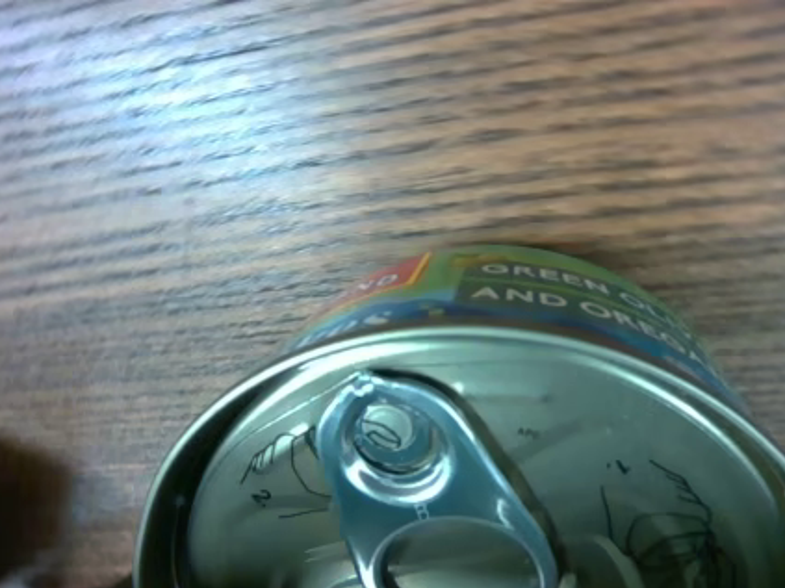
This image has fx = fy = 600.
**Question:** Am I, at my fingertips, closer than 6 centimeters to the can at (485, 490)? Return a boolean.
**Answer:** True

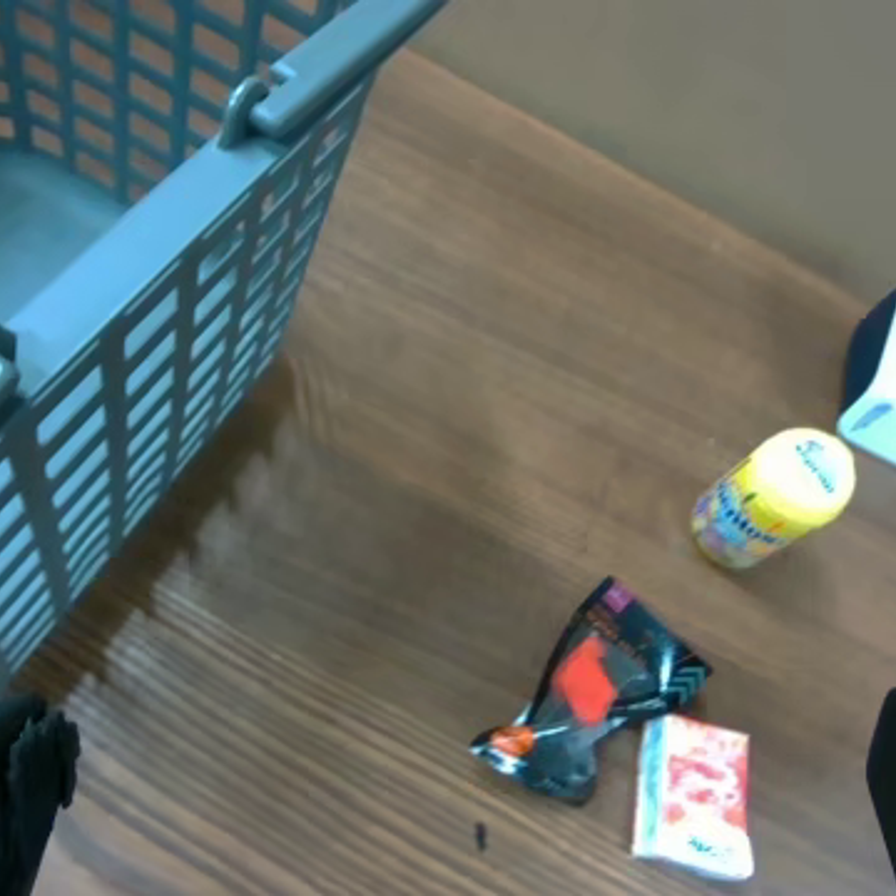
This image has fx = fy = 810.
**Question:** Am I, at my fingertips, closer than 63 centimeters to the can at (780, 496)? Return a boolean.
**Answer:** True

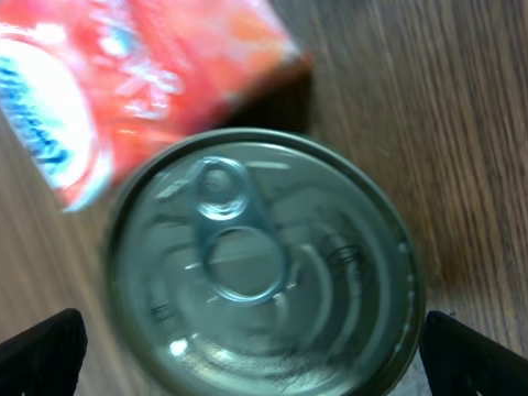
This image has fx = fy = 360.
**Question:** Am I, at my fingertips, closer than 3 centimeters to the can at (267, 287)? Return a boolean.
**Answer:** True

